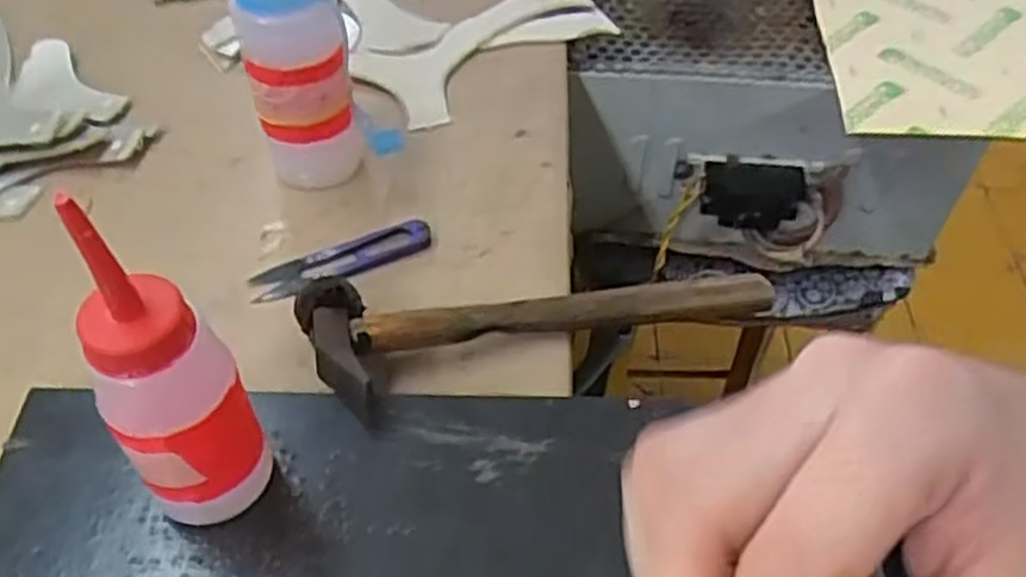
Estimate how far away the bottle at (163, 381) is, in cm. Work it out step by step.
Opposite edges: (54, 199), (254, 502)
True size ≈ 12.9 cm
Size in the image = √((254 - 54)² + (502 - 199)²) = 363 px
Focal length ≈ 890 px
Distance from the camera = focal length · true size / size in the image = 890 · 12.9 / 363 = 31.6 cm
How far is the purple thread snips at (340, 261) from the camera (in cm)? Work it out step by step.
Opposite edges: (254, 297), (431, 233)
True size ≈ 10.4 cm
Size in the image = √((431 - 254)² + (297 - 233)²) = 188 px
Distance from the camera = focal length · true size / size in the image = 890 · 10.4 / 188 = 49.2 cm
